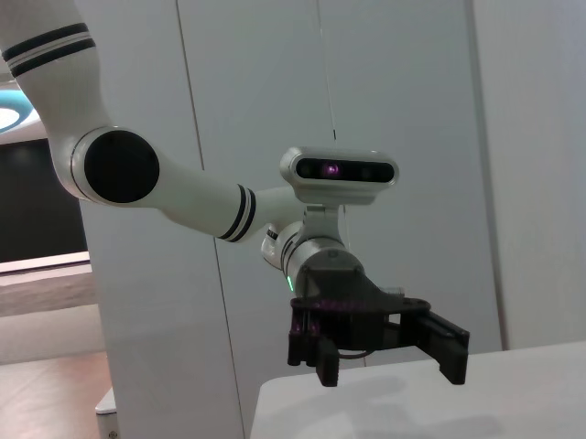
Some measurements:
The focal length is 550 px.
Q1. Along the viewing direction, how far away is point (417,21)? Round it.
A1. Roughly 5 ft

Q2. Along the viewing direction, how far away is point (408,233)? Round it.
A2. Roughly 5 ft

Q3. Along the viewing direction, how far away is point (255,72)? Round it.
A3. Roughly 5 ft

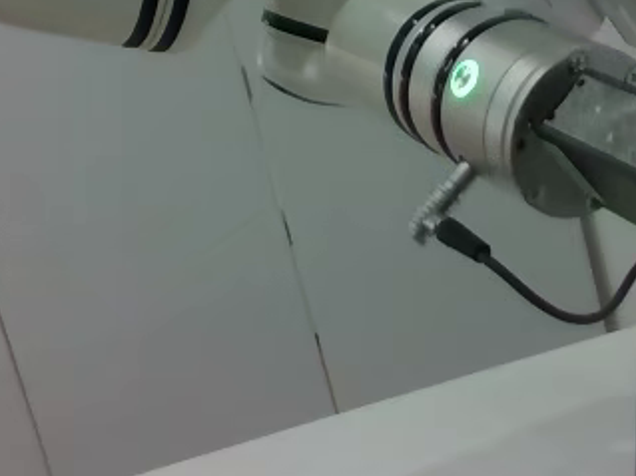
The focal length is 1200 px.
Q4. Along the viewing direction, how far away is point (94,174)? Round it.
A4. Roughly 5 ft

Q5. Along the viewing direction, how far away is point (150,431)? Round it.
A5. Roughly 5 ft

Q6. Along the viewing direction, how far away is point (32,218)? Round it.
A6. Roughly 5 ft

